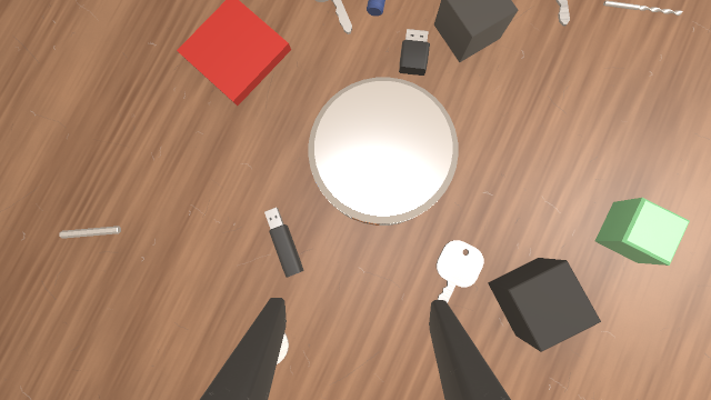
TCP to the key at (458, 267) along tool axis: 6.7 cm
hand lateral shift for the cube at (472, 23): right 6.6 cm
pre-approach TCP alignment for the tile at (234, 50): left 8.2 cm, up 10.5 cm
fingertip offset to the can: right 1.3 cm, up 5.4 cm, forward 7.1 cm
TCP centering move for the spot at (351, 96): left 0.4 cm, up 8.1 cm
